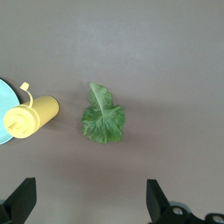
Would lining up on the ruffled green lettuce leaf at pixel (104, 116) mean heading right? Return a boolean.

true

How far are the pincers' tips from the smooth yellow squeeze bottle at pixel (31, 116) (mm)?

238 mm away.

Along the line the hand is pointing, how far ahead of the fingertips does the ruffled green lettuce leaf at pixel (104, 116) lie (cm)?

It's 33.7 cm.

